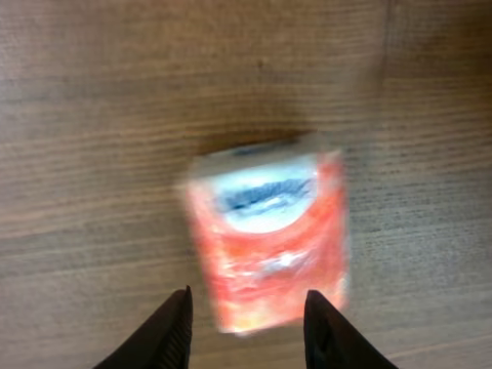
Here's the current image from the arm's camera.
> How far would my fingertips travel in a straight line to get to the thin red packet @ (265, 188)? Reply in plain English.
The thin red packet @ (265, 188) is located 4.1 cm from the end effector's fingertips.
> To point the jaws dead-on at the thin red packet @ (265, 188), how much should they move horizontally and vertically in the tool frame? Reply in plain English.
The sideways and vertical offset from the gripper's axis to the thin red packet @ (265, 188) is 0.6 cm to the right and 2.1 cm up.
